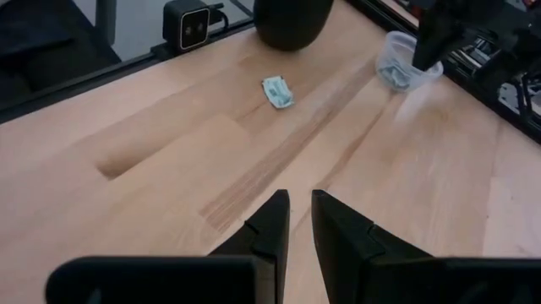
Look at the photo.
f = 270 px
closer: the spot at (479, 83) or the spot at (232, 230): The spot at (232, 230)
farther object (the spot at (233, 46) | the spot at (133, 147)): The spot at (233, 46)
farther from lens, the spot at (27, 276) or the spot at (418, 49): The spot at (418, 49)
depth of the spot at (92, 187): 0.209 m
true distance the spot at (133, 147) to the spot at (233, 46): 0.197 m
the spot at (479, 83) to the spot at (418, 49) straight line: 0.234 m
